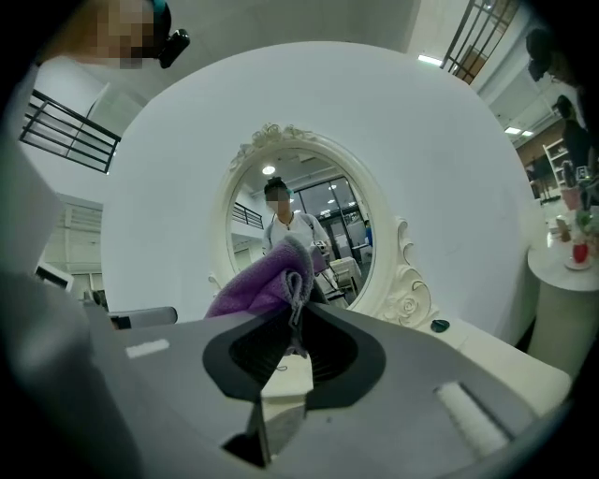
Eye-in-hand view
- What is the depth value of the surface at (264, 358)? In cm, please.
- about 7.1 centimeters
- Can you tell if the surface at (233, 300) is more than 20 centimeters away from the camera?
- no
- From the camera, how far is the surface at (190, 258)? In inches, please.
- about 16.9 inches
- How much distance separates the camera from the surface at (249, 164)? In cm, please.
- about 44.4 centimeters
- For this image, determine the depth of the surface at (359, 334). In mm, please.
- about 62 millimeters
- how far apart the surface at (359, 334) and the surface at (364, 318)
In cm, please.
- about 1.8 centimeters
